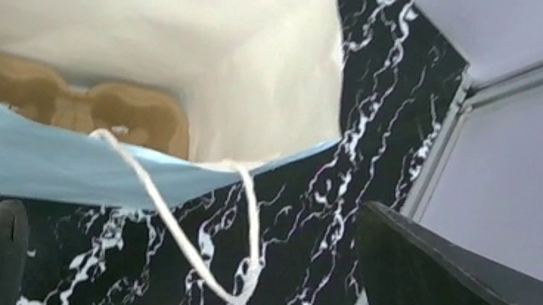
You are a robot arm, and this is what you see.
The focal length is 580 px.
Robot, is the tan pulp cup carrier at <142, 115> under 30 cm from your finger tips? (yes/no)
No.
